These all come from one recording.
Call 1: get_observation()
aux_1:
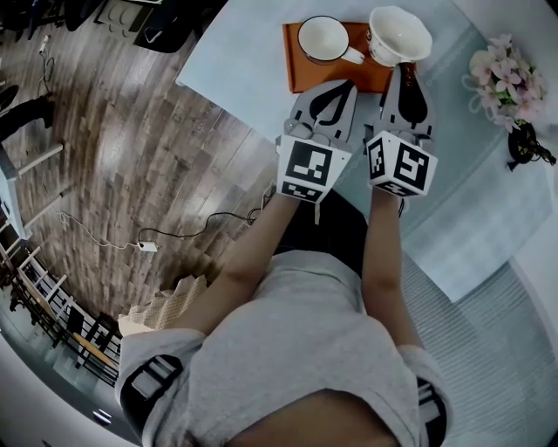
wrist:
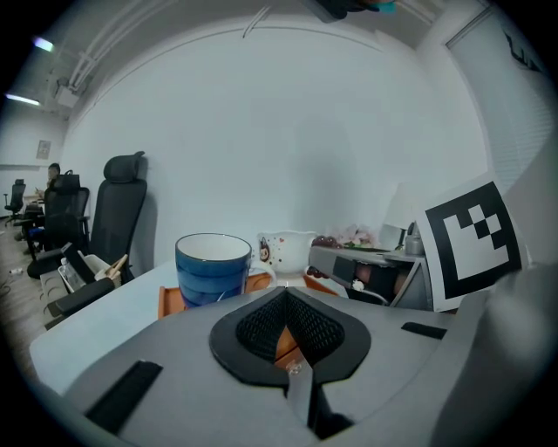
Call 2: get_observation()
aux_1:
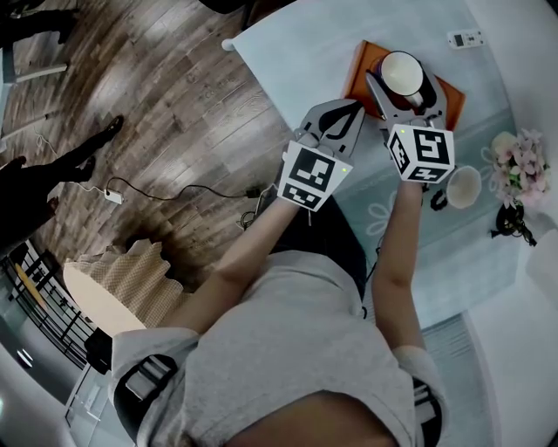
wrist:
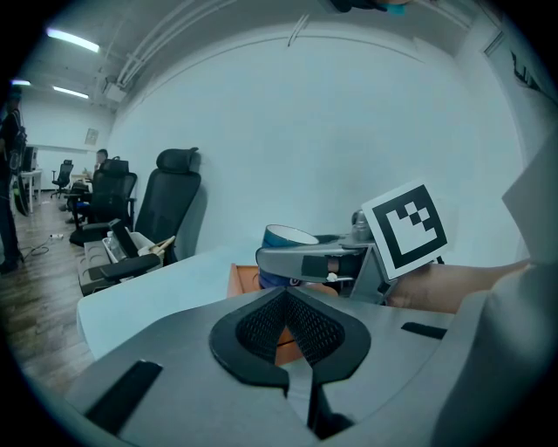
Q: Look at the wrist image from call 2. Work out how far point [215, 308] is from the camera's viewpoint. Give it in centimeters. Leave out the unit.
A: 7.0
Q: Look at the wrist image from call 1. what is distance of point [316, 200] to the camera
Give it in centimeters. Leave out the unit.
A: 47.7
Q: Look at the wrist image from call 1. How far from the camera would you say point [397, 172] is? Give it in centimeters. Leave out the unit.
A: 44.9
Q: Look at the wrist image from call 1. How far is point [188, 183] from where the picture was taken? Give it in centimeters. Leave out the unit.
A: 47.9
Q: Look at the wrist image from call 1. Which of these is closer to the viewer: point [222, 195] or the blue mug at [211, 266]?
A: blue mug at [211, 266]
